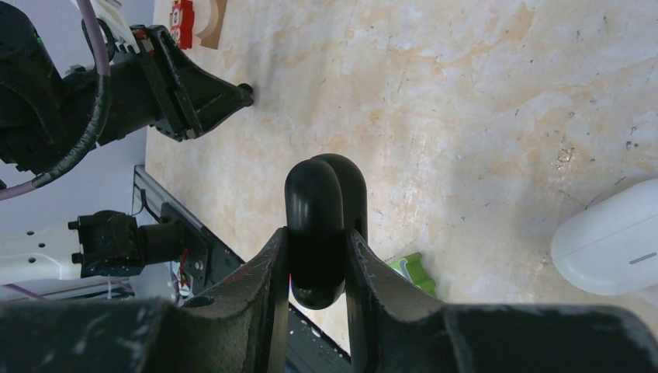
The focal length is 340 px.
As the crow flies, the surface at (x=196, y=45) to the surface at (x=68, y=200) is 45.9 cm.
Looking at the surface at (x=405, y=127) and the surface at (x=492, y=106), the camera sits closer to the surface at (x=492, y=106).
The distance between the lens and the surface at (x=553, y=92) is 18.3 cm.
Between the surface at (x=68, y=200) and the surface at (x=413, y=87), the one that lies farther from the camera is the surface at (x=68, y=200).
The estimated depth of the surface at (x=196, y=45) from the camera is 50.8 cm.
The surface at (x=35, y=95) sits 21.7 cm from the camera.
